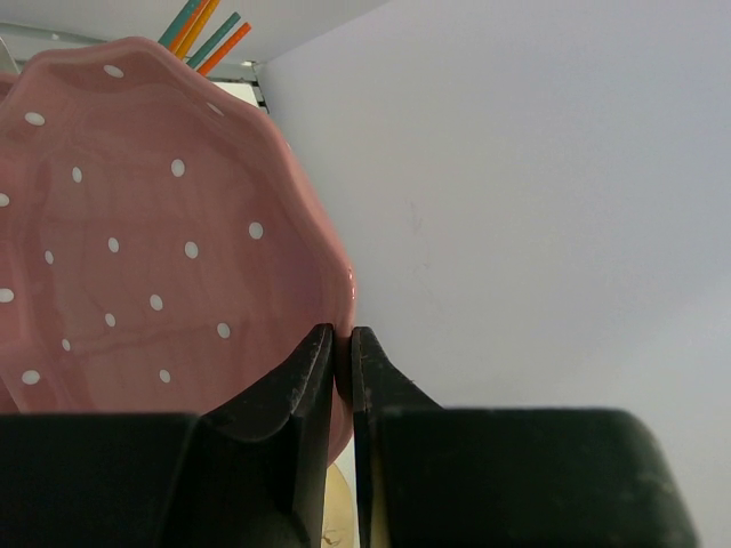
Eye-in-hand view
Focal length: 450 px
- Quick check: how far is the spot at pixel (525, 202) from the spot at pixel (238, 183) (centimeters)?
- 51.8 centimeters.
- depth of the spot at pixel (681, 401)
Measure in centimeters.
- 61.1 centimeters.
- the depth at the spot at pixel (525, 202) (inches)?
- 23.7 inches.
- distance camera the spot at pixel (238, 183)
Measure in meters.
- 0.165 meters.
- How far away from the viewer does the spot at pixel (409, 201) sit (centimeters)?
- 66.1 centimeters.
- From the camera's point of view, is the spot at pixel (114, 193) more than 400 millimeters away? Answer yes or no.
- No.
